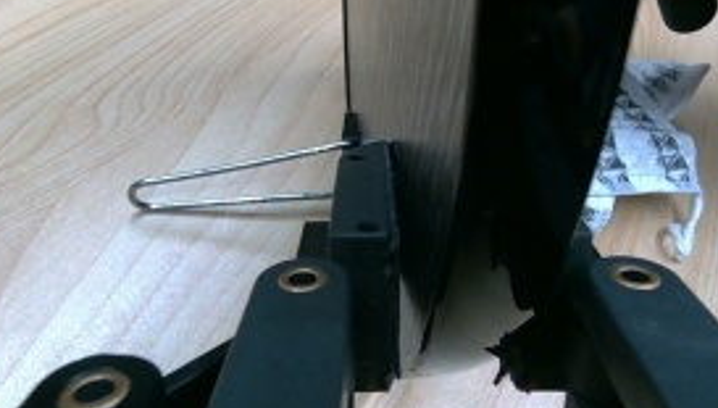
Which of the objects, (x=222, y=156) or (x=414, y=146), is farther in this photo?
(x=222, y=156)

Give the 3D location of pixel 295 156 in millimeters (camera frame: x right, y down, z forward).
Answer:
(-23, -18, 217)

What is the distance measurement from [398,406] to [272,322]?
4.10 inches

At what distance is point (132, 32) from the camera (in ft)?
0.819

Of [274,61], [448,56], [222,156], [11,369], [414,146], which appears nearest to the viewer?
[448,56]

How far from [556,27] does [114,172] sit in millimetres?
175

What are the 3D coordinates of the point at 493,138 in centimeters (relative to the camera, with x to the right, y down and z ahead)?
(1.5, -0.7, 6.3)

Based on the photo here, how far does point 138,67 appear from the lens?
23.6 centimetres

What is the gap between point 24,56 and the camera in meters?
0.227

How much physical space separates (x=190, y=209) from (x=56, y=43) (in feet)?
0.332

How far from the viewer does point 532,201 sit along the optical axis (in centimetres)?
6.6

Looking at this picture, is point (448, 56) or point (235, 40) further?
point (235, 40)

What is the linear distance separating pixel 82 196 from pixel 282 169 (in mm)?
66

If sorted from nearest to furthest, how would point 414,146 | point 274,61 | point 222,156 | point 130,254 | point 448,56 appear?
point 448,56 → point 414,146 → point 130,254 → point 222,156 → point 274,61

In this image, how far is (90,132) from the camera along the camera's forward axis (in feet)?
0.681

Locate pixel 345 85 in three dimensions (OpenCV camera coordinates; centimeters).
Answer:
(-0.5, -5.0, 24.5)

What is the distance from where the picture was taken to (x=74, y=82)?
0.731ft

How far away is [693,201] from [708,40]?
0.587ft

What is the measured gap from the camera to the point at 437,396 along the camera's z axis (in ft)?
0.542

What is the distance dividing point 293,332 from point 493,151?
1.22 inches

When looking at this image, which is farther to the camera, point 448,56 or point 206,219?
point 206,219

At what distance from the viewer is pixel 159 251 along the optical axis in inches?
7.12

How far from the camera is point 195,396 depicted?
0.073 m
